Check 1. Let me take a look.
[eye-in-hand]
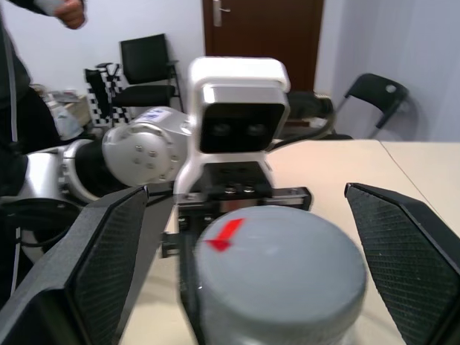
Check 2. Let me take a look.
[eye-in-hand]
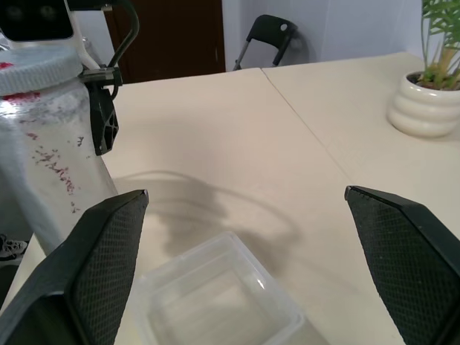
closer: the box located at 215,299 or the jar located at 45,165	the jar
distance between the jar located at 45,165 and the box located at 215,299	0.18 metres
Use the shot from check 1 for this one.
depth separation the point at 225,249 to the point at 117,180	0.17 metres
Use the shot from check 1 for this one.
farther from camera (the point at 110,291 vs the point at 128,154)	the point at 128,154
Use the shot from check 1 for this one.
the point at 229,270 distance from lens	0.08 metres
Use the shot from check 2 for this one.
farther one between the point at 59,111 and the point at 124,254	the point at 59,111
